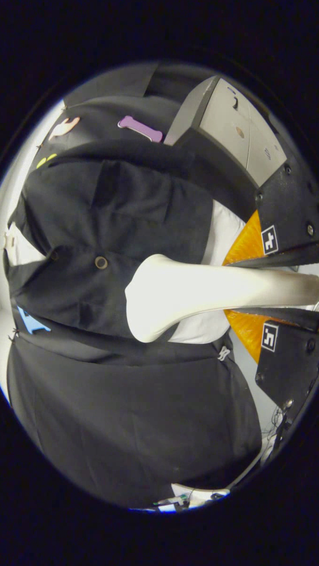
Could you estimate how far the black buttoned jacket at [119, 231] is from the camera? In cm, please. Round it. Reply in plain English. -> The camera's distance to the black buttoned jacket at [119, 231] comes out to 22 cm.
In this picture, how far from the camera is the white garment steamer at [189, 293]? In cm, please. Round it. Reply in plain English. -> From where the picture was taken, the white garment steamer at [189, 293] is about 12 cm away.
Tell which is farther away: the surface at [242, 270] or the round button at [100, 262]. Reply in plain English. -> Between the round button at [100, 262] and the surface at [242, 270], the one that lies farther from the camera is the round button at [100, 262].
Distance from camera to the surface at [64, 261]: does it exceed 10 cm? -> Yes
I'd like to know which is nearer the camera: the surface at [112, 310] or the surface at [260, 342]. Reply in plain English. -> In the depth comparison of the surface at [112, 310] and the surface at [260, 342], the closer one is the surface at [260, 342].
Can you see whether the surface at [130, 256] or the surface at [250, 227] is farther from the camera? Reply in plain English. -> For the surface at [130, 256] versus the surface at [250, 227], the deeper object is the surface at [130, 256].
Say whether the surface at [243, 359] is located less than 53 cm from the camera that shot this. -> No
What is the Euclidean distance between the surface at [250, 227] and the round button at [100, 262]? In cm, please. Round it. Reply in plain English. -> The Euclidean distance from the surface at [250, 227] to the round button at [100, 262] measures 24 cm.
